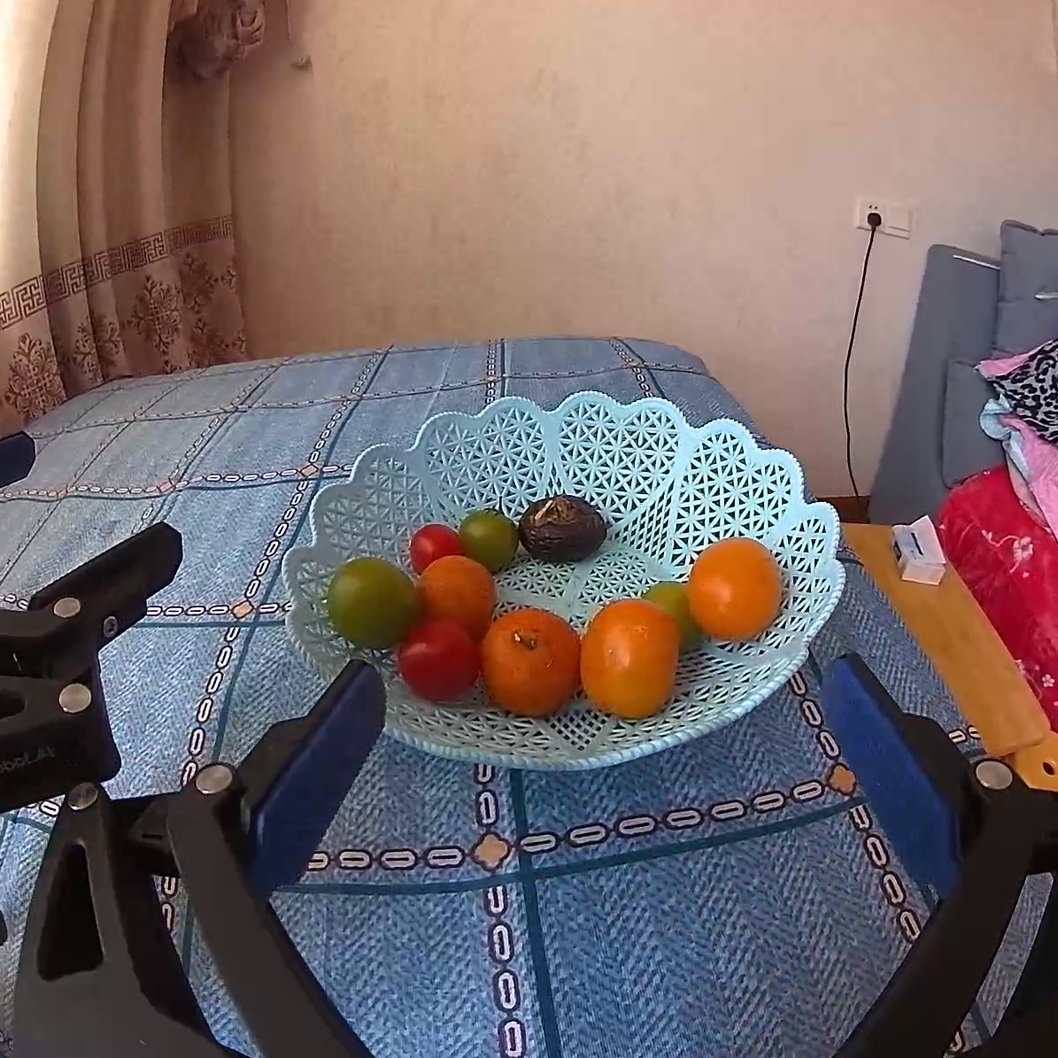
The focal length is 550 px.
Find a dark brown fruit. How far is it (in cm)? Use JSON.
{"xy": [561, 527], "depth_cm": 25.4}
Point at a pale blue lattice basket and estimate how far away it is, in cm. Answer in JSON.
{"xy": [675, 487], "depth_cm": 28.0}
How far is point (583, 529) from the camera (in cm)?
25.7
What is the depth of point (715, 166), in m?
1.019
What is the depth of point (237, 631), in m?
0.218
